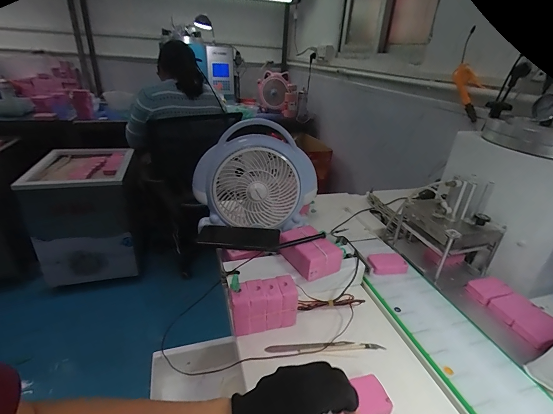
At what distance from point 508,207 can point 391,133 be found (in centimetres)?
85.2

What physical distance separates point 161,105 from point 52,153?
79.1 cm

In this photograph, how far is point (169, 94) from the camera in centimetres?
126.1

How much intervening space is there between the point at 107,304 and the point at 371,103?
1.73 metres

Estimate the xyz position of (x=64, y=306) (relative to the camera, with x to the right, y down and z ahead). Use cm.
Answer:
(-108.9, 51.2, 155.7)

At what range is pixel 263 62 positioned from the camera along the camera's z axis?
7.790ft

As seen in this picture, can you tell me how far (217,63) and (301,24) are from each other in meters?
0.70

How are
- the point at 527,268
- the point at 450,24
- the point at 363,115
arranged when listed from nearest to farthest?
the point at 527,268 < the point at 450,24 < the point at 363,115

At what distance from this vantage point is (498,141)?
64.3cm

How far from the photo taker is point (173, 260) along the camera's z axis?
160.4cm

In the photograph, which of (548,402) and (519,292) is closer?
(548,402)

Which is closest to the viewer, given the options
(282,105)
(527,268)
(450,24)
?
(527,268)

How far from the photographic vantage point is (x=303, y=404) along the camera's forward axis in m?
0.29

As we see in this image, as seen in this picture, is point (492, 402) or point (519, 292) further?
point (519, 292)

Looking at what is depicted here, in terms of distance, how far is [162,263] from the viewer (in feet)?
5.24

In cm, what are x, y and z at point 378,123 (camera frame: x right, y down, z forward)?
(49.9, -41.3, 148.7)

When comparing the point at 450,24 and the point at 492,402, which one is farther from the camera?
the point at 450,24

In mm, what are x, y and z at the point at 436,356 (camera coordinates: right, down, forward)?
(234, 220, 444)

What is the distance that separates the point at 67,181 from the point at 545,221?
1560mm

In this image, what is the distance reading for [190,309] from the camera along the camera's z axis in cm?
169.1

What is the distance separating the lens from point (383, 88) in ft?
4.94

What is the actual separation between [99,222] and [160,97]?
0.64 m

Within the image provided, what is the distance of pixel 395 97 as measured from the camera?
1.36 metres
